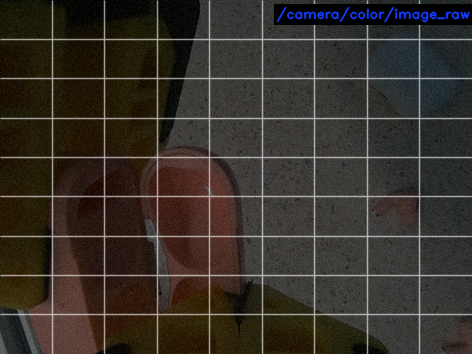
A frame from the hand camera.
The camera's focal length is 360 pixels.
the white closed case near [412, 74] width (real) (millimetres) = 59
